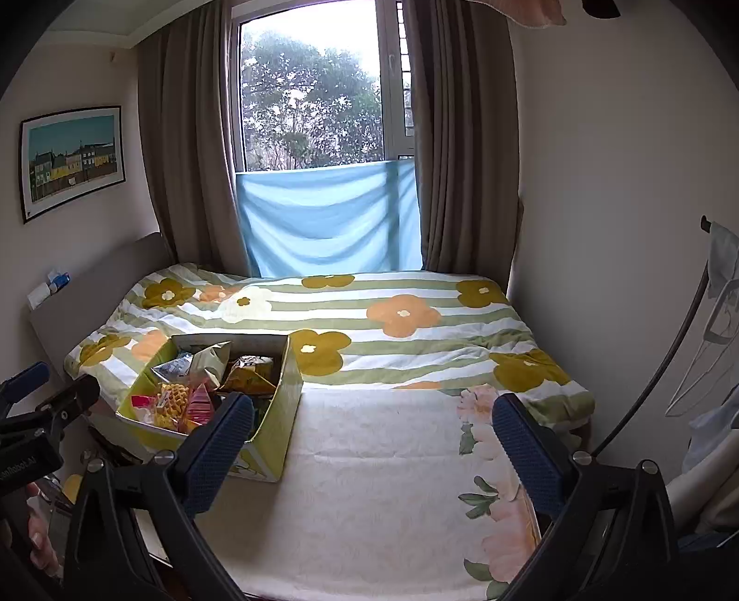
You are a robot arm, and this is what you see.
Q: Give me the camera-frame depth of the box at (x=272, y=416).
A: 0.37 metres.
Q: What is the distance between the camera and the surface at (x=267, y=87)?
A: 1.33 metres.
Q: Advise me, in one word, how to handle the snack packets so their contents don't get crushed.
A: Gently
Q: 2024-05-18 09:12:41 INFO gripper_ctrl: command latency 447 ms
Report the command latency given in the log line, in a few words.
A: 447 ms
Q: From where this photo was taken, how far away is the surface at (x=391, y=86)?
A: 1.31 metres.
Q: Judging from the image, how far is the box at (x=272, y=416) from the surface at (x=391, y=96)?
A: 1.67 metres.
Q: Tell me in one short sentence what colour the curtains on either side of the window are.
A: The curtains are brown.
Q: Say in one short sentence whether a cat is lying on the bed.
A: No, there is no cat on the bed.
